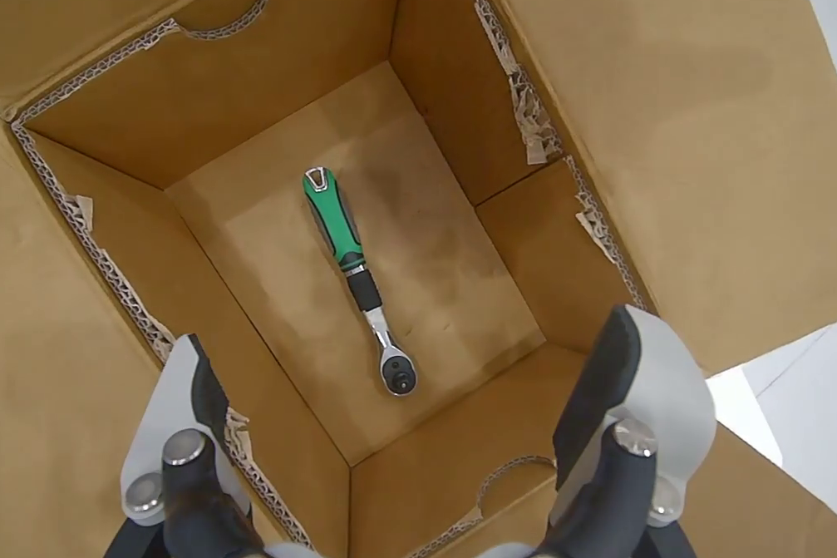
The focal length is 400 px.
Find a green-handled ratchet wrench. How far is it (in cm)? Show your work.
Pixel: (332, 215)
Edge pixels: (312, 168), (408, 394)
Apparent size = √((408 − 312)² + (394 − 168)²) = 246 px
Physical size ≈ 20.7 cm
Depth = focal length × physical size / apparent size = 400 × 20.7 / 246 = 33.7 cm
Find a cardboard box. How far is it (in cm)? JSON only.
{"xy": [174, 32], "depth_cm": 19.0}
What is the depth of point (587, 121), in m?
0.200
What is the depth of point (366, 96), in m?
0.344
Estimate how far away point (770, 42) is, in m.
0.170
